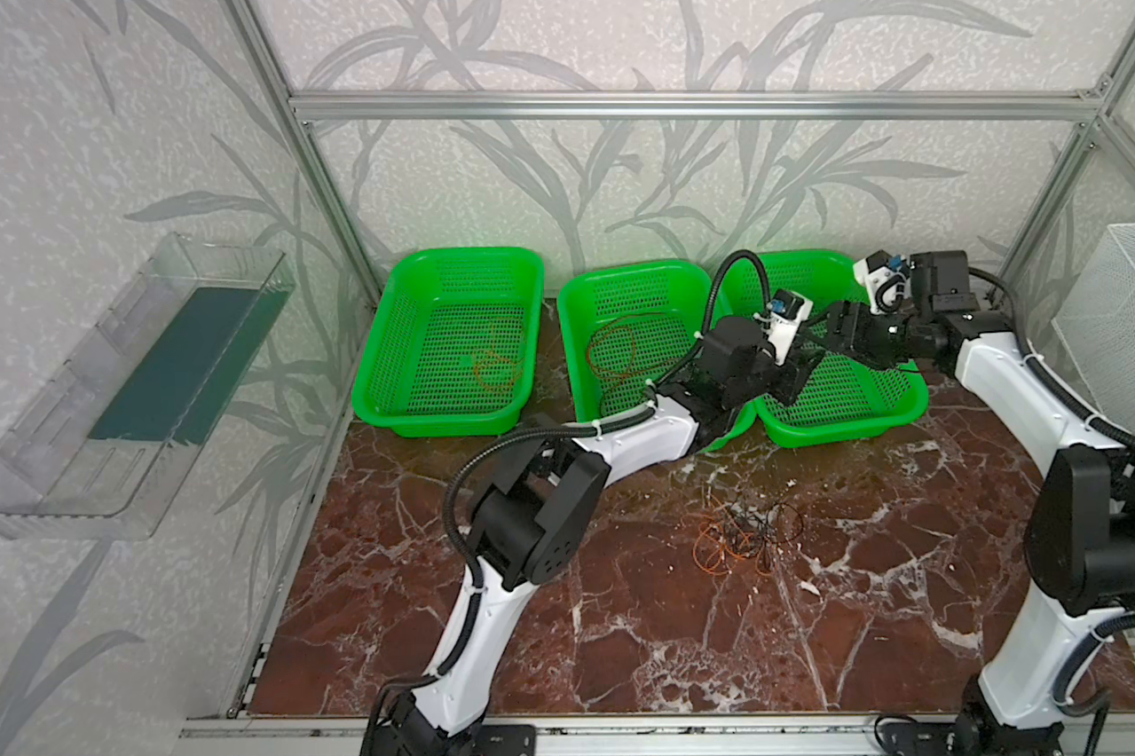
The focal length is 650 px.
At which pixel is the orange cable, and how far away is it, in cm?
(492, 365), 112.8 cm
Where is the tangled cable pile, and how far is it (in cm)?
(732, 528), 93.0 cm
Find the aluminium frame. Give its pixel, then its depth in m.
(1102, 103), 0.955 m
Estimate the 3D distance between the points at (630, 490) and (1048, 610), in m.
0.571
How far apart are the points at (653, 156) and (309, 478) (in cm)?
76.0
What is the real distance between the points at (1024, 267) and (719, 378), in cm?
76.1
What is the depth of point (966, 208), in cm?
114.7
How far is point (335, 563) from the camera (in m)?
0.911
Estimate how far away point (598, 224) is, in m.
1.165
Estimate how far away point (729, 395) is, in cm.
79.6
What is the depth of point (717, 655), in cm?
83.1
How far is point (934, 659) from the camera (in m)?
0.830
